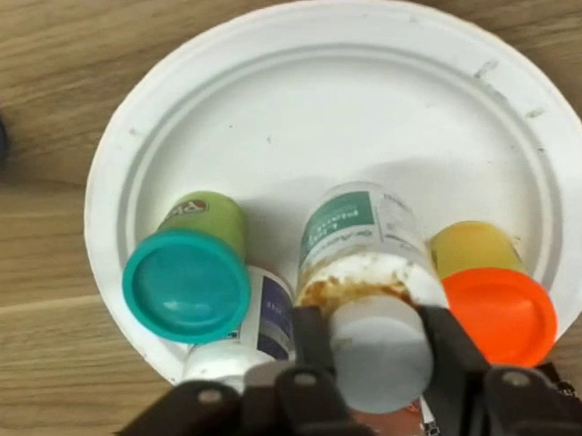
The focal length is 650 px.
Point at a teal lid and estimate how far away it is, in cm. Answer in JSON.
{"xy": [186, 290], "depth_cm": 25.7}
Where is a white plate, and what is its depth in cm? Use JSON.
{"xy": [337, 90], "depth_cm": 26.0}
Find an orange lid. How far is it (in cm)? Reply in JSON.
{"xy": [504, 310], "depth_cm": 25.0}
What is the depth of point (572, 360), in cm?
32.8
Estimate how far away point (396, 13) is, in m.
0.226
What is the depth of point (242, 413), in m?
0.123
